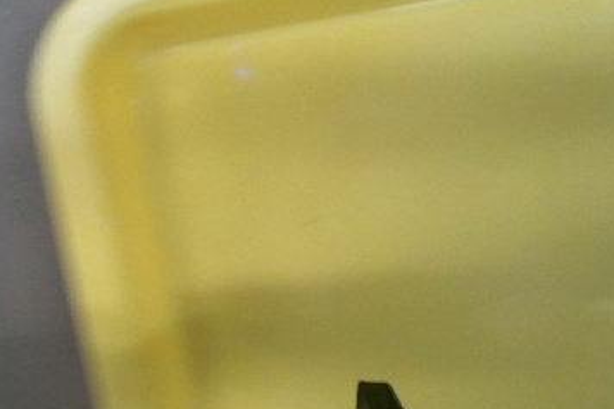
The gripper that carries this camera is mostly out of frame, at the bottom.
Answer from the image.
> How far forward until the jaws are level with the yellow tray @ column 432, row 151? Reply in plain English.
Only counting the approach direction, the yellow tray @ column 432, row 151 is forward of the fingertip plane by 2.3 inches.
